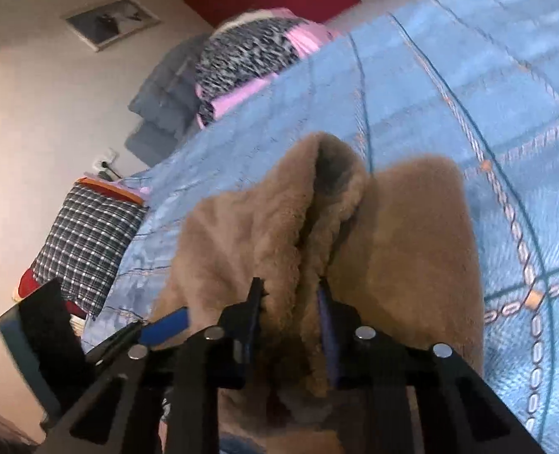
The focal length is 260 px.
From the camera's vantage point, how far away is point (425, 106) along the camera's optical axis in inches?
9.75

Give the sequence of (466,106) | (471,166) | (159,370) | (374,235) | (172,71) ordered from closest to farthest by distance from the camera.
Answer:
(159,370), (374,235), (471,166), (466,106), (172,71)

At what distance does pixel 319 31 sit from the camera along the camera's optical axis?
3.542ft

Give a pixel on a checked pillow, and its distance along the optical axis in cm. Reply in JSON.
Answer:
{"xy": [86, 244], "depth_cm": 67.7}

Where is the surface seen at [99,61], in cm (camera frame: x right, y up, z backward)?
(-138.1, 123.6, -123.3)

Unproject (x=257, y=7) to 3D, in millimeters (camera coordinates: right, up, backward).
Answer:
(-323, 2876, -2387)

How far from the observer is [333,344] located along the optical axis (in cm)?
7.4

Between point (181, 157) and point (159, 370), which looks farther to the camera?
point (181, 157)

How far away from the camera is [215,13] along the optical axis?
2494mm

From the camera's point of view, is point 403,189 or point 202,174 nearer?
point 403,189

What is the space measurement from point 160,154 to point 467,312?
1.621 meters

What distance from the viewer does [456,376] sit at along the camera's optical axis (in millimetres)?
50

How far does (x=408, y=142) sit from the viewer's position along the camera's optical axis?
9.52 inches

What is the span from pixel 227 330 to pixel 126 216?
0.901 m

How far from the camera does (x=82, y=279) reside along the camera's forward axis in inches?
24.78

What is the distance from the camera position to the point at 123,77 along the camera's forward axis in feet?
4.594

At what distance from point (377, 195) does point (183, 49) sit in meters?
2.345

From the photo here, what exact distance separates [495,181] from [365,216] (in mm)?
133
